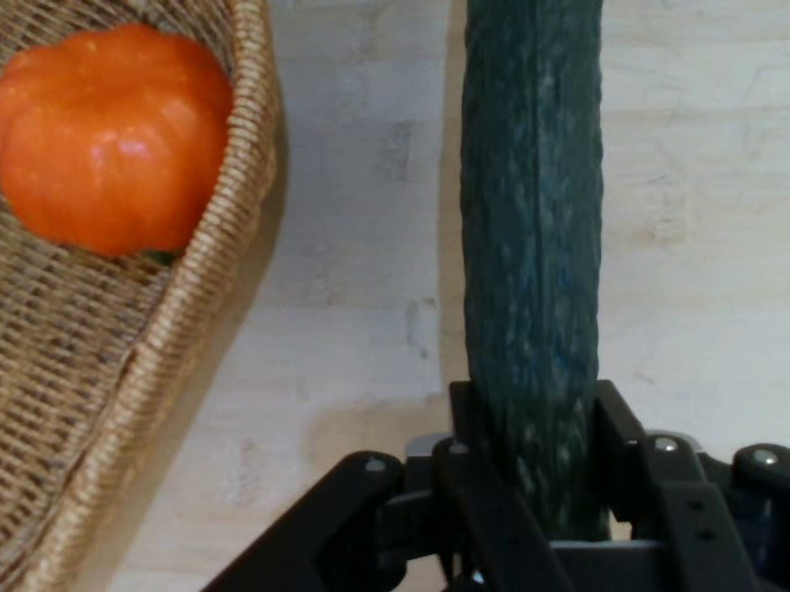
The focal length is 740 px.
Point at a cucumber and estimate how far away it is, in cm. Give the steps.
Location: (531, 111)
Edge pixels: (465, 271), (598, 269)
Size in pixels = √((598 - 465)² + (271 - 269)²) = 133 px
Real size ≈ 2.9 cm
Distance = focal length · real size / size in pixels = 740 · 2.9 / 133 = 16.1 cm
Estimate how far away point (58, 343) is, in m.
0.286
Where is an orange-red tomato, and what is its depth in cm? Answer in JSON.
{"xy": [114, 116], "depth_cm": 22.1}
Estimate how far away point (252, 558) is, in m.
0.106
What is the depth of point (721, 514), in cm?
10.6
